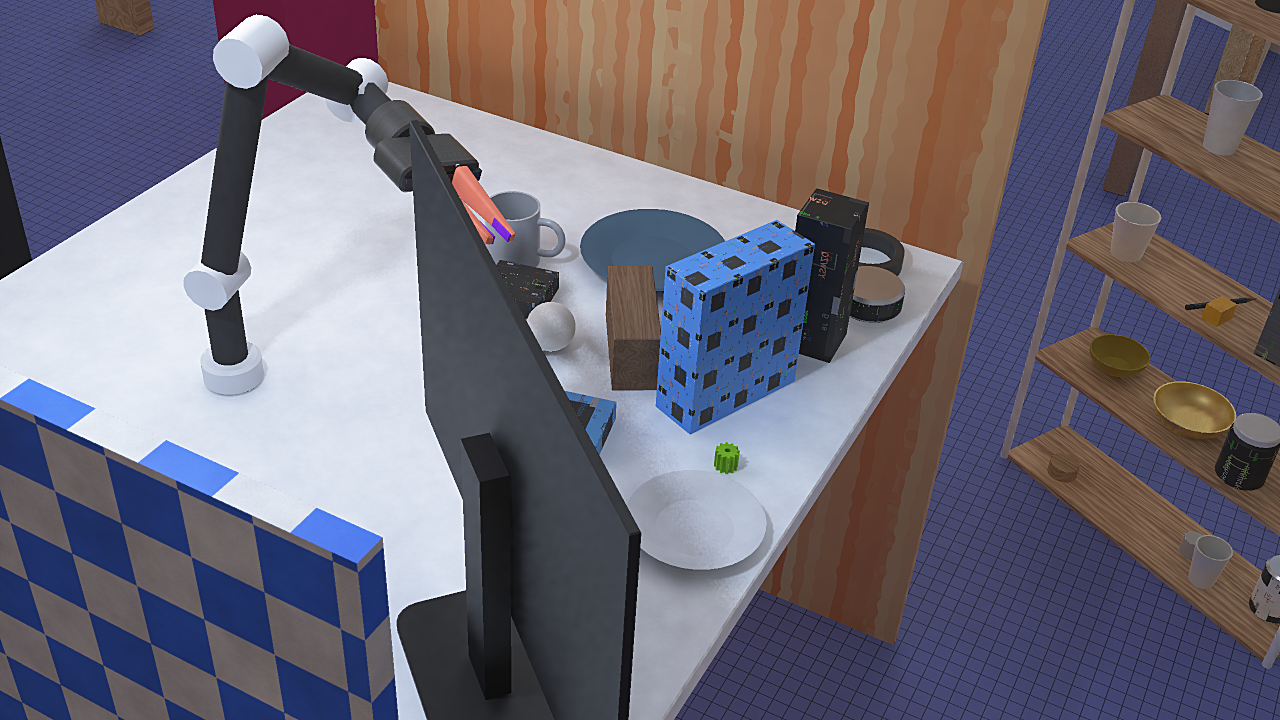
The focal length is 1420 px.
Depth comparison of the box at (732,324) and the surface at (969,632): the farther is the surface at (969,632).
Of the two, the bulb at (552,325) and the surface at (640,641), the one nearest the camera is the surface at (640,641).
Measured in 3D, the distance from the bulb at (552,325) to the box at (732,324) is 0.8 feet.
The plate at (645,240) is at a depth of 6.3 feet.
